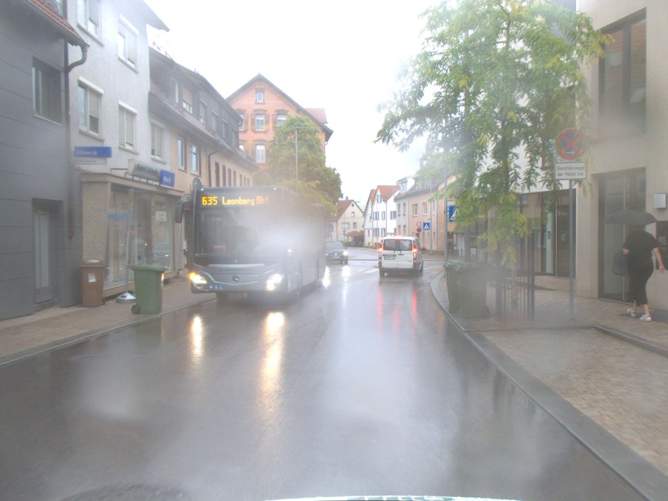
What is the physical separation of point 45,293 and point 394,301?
59.7 feet

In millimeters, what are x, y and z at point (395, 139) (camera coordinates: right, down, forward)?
(1219, -2094, 13265)

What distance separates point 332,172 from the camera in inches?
2454

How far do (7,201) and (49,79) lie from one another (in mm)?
3849

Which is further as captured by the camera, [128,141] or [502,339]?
[128,141]

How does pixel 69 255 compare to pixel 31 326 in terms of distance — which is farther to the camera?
pixel 69 255

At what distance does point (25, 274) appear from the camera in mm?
14040

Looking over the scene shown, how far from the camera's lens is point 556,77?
11489 millimetres

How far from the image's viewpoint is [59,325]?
42.6 feet

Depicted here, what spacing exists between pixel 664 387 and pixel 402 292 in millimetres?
24070

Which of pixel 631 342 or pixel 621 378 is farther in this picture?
pixel 631 342

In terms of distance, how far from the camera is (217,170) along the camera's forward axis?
1423 inches

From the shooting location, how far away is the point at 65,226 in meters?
16.2

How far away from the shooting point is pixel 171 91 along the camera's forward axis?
28.2 meters

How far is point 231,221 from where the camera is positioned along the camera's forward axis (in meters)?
17.6

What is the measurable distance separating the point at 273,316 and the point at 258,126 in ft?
177

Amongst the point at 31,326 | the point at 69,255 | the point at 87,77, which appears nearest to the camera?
the point at 31,326

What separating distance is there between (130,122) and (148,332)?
9236 mm

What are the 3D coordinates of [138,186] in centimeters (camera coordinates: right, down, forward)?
(-560, -174, 1963)

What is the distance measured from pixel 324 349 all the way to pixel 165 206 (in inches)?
664

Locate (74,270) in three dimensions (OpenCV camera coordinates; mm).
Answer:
(-6313, 463, 16761)

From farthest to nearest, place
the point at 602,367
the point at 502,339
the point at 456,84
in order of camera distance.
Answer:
the point at 456,84, the point at 502,339, the point at 602,367

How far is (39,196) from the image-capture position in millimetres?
14709
